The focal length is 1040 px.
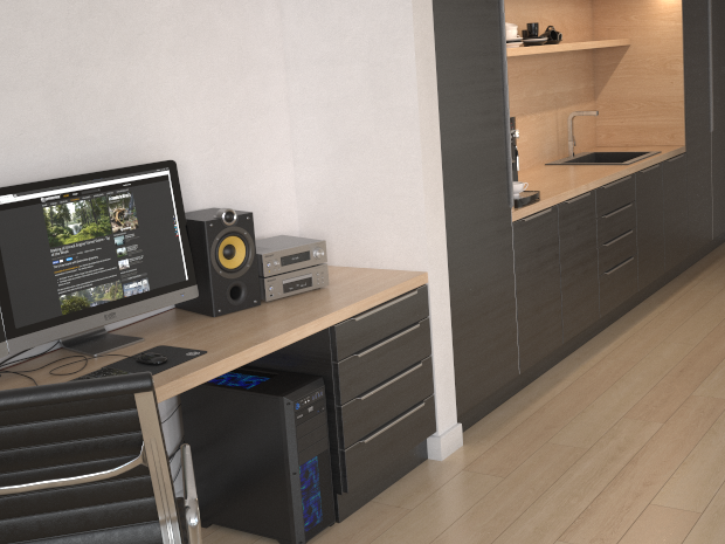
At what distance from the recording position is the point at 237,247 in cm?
352

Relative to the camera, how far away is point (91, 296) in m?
3.13

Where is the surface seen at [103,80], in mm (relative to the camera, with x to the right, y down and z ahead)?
(-832, -616, 3315)

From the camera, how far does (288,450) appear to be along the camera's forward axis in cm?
335

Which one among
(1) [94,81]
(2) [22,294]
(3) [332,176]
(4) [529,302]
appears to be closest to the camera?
(2) [22,294]

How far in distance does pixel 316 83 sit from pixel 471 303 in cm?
109

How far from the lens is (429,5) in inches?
151

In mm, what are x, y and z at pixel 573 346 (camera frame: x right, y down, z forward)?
(1082, 382, 5327)

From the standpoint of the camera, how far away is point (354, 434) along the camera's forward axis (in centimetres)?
358

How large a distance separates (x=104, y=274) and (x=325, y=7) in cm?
142

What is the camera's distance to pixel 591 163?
6.53 meters

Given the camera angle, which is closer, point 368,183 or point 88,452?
point 88,452

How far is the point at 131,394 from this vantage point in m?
2.10

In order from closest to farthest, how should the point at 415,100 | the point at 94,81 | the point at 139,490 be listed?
the point at 139,490, the point at 94,81, the point at 415,100

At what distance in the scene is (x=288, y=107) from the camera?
13.5ft

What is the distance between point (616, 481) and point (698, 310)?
2.44 meters

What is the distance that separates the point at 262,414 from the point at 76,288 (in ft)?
2.39

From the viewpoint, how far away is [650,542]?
331cm

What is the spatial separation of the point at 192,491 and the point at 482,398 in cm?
225

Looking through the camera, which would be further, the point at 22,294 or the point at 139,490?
the point at 22,294

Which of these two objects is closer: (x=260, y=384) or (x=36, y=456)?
(x=36, y=456)

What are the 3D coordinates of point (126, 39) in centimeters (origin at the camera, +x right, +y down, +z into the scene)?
(-78, -77, 339)

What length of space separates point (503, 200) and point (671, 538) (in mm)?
1651
